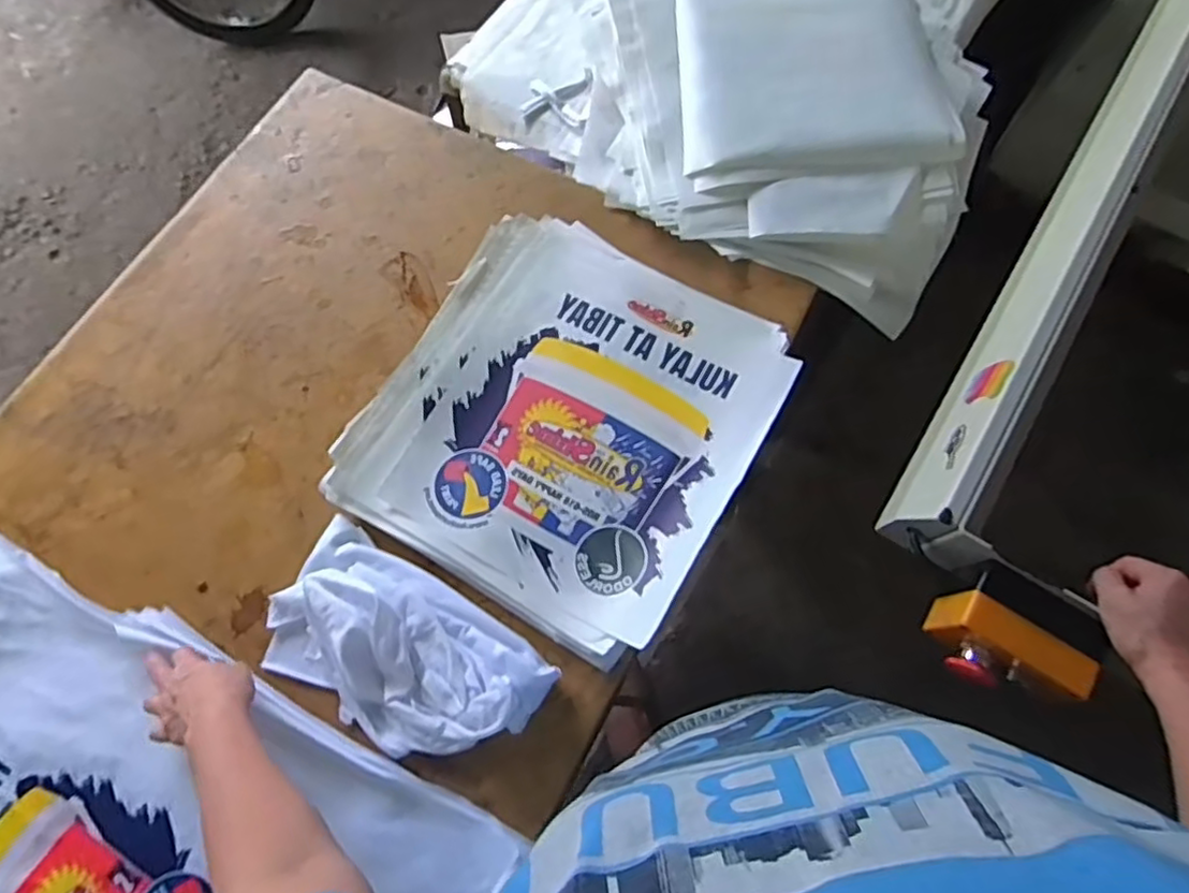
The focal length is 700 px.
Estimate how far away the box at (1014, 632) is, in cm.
58.8
